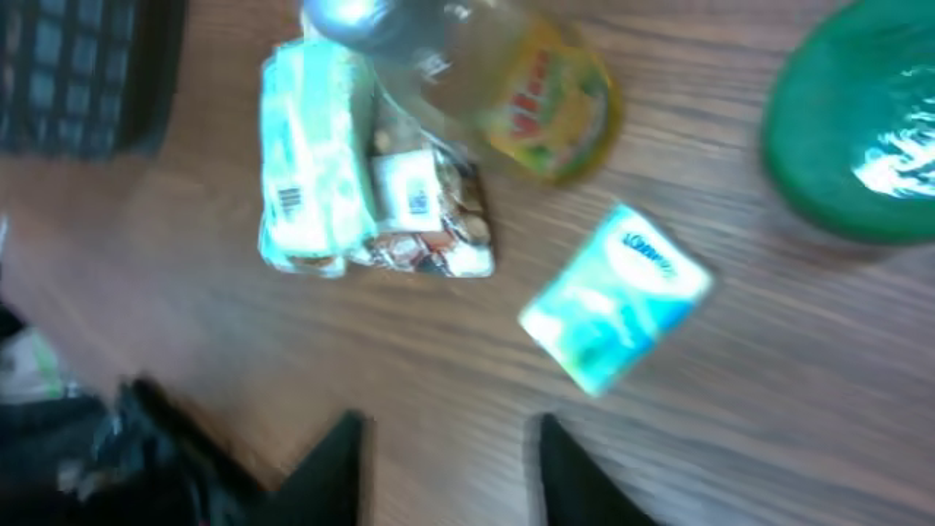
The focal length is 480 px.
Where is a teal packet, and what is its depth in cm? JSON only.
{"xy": [617, 297], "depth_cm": 20.5}
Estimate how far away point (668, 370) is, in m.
0.220
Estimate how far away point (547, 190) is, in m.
0.250
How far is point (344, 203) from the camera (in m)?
0.251
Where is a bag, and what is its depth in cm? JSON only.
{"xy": [351, 174], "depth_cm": 24.9}
